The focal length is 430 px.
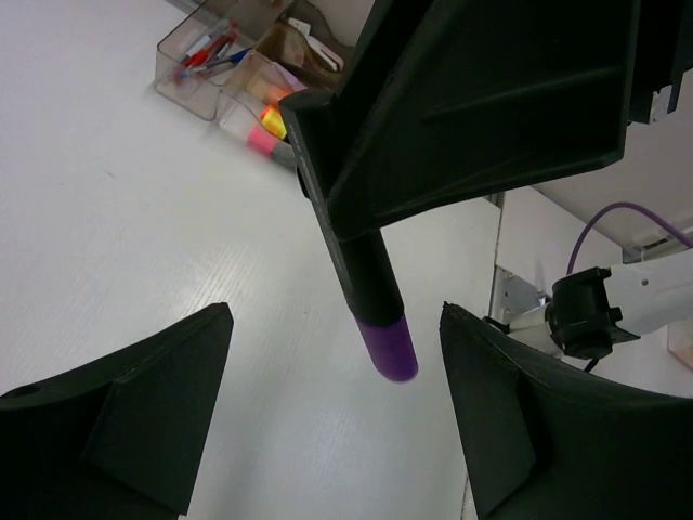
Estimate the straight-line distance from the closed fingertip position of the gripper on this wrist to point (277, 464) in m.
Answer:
0.301

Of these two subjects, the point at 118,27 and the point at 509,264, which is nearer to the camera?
the point at 118,27

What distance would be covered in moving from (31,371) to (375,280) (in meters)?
0.348

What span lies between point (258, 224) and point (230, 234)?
0.035 metres

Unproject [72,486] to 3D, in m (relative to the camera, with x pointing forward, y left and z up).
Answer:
(0.068, 0.045, -0.037)

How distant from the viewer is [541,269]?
0.660 meters

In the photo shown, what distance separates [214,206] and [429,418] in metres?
0.337

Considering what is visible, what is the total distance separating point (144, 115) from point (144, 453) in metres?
0.478

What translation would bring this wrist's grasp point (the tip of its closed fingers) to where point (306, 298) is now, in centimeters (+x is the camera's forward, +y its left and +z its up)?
(32.2, 4.2, -2.4)

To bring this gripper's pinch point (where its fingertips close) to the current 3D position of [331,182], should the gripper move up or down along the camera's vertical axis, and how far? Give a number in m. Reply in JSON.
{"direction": "up", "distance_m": 0.039}

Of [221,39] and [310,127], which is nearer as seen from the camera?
[310,127]

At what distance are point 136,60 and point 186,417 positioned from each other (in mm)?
526

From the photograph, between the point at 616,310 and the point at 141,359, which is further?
the point at 616,310

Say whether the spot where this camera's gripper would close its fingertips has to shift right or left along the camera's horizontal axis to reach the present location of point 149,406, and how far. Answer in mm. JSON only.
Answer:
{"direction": "left", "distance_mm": 36}

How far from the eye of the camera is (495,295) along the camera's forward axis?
59.7cm

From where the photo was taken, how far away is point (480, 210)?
2.174 ft

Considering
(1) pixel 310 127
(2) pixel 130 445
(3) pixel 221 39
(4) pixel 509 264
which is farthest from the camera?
(4) pixel 509 264

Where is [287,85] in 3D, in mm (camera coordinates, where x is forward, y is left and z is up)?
(537, 80, 223)

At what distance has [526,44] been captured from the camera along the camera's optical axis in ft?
0.329

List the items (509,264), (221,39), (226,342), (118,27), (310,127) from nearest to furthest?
1. (310,127)
2. (226,342)
3. (118,27)
4. (221,39)
5. (509,264)

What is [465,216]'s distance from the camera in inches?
25.25

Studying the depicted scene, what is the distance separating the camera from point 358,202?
10.9 centimetres

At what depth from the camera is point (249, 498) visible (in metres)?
0.368

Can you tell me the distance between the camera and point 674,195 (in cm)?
67.4

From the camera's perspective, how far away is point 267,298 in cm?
45.2

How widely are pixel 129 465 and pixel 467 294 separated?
536 millimetres

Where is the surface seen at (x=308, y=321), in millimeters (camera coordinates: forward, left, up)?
(461, 46, -66)
